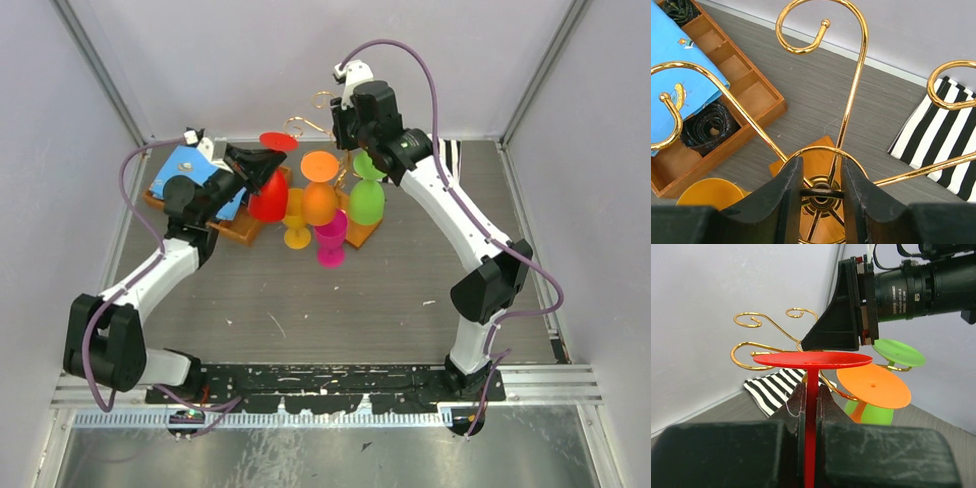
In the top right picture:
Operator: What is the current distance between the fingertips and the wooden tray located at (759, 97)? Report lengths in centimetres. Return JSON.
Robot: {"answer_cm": 39.0}
